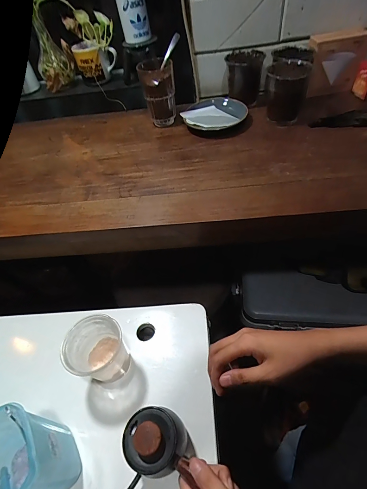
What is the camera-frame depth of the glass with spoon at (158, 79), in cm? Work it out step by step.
Edges: (173, 35), (169, 126)
Actual size across the line of sight ≈ 21.1 cm
Apparent size = sqrt((173 - 169)^2 + (126 - 35)^2) = 91 px
Focal length ≈ 270 px
Distance from the camera = focal length * actual size / apparent size = 270 * 21.1 / 91 = 62.6 cm
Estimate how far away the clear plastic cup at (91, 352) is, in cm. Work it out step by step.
Edges: (60, 355), (130, 355)
Actual size across the line of sight ≈ 11.5 cm
Apparent size = 130 - 60 = 70 px
Distance from the camera = focal length * actual size / apparent size = 270 * 11.5 / 70 = 44.4 cm
